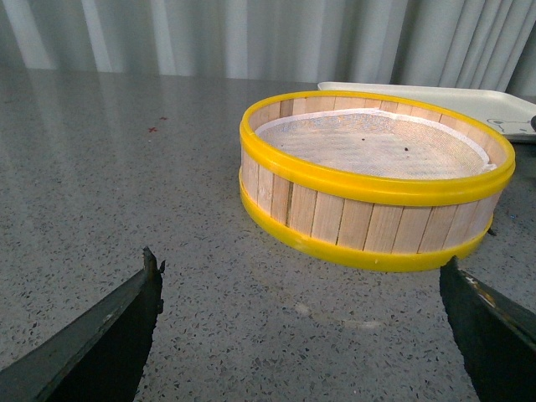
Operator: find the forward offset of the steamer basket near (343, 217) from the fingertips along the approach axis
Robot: 9.7 centimeters or so.
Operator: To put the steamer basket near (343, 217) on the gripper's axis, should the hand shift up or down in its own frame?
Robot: Go down.
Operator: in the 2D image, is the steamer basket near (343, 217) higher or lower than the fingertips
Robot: In the 2D image, the steamer basket near (343, 217) appears higher than the fingertips.
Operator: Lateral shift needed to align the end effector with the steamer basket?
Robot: Probably 3.8 centimeters to the right.
